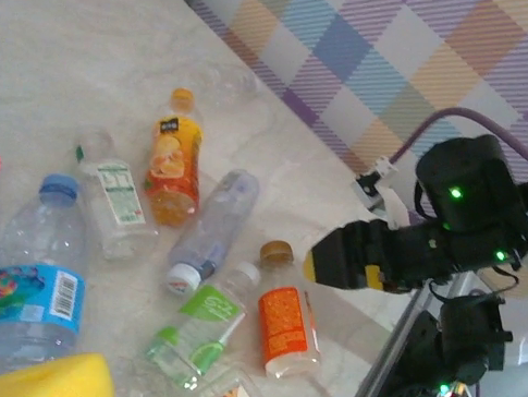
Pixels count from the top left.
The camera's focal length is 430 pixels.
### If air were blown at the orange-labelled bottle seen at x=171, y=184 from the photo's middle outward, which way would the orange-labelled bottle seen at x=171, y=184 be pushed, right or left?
Left.

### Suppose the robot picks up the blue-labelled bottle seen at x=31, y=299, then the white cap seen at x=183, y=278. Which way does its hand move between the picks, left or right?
Right.

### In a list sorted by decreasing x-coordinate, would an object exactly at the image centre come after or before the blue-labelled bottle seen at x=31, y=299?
Before.

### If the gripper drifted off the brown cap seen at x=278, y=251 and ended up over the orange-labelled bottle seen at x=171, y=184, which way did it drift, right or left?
Left.

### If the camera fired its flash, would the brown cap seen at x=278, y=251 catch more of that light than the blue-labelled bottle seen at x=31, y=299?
No.

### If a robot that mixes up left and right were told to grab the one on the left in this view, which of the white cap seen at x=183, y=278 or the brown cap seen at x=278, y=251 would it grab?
The brown cap.

